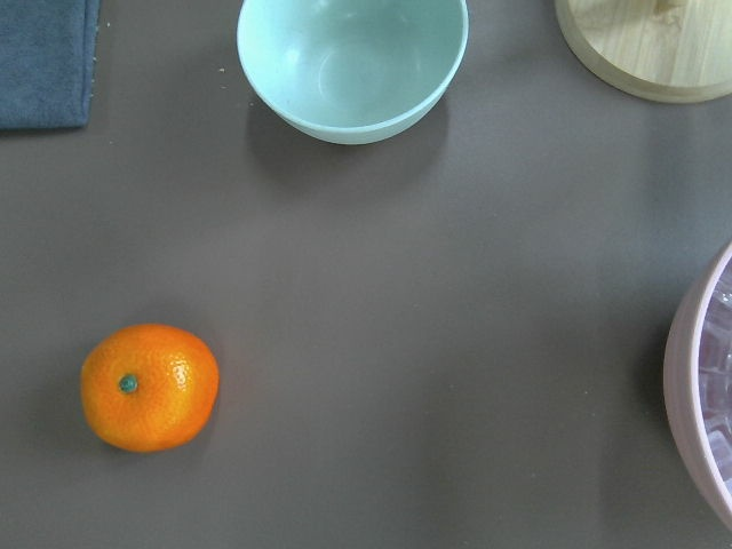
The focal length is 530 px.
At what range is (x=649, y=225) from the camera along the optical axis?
32.7cm

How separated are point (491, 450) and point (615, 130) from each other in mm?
217

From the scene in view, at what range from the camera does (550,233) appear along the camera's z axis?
33.1cm

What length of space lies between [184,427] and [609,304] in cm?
25.6

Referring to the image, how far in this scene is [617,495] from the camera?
298 millimetres

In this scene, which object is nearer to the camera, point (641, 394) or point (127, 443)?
point (127, 443)

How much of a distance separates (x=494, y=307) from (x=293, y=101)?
0.184m

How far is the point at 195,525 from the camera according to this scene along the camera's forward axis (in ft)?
1.029

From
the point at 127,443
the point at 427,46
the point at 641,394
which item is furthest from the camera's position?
the point at 427,46

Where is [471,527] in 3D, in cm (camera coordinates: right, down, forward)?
(5.9, 14.5, 30.1)

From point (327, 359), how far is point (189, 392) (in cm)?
8.4

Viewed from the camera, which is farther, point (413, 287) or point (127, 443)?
point (413, 287)

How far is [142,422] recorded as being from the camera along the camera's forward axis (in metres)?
0.274

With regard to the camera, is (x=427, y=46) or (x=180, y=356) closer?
(x=180, y=356)

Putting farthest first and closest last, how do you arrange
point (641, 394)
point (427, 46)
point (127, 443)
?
point (427, 46)
point (641, 394)
point (127, 443)

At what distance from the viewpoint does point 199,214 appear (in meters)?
0.353

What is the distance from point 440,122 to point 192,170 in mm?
171

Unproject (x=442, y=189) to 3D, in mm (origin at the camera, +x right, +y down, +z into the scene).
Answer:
(48, -54, 343)

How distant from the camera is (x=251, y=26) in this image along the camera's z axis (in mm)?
319

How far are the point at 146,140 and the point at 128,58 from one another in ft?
0.220

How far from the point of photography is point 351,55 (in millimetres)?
362

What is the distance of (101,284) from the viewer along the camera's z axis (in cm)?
34.9

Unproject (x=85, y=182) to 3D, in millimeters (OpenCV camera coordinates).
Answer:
(-195, -62, 365)
